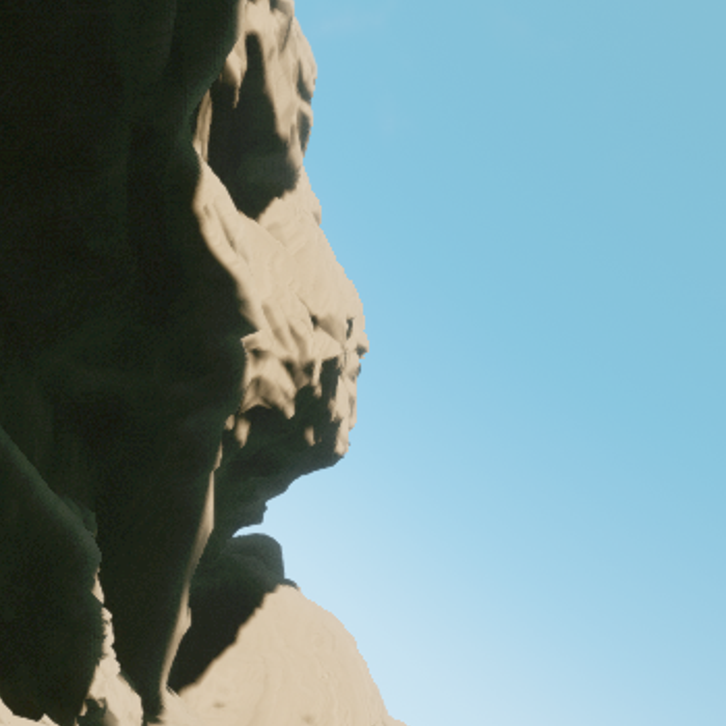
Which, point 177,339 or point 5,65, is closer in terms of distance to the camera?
point 5,65

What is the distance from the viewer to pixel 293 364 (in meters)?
43.7

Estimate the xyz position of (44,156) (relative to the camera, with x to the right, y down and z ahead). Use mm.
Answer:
(-9460, -6127, 18456)

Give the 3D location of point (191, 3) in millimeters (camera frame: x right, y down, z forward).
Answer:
(-6231, -13025, 21879)

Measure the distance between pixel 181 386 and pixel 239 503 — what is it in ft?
77.7

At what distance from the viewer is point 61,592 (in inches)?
788

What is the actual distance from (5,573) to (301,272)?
32.1 meters

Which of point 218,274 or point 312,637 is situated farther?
point 312,637

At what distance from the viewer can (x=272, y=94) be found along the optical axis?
47738 mm

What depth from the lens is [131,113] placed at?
867 inches

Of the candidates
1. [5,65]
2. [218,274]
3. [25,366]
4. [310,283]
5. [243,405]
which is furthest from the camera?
[310,283]

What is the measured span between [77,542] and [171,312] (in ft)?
32.8

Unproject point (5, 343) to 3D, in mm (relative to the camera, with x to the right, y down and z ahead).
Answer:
(-11276, -720, 20536)

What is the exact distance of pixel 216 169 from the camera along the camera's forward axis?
45.1 m

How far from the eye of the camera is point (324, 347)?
49453 millimetres

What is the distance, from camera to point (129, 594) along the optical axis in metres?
32.7

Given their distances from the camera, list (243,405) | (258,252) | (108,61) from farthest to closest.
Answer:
(258,252)
(243,405)
(108,61)

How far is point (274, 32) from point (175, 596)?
127 feet

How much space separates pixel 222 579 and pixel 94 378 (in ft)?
78.7

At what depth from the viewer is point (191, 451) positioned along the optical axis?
3348 cm

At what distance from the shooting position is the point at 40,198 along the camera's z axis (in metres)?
19.1

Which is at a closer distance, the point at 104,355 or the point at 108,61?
the point at 108,61

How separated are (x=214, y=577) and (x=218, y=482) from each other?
25.4 ft
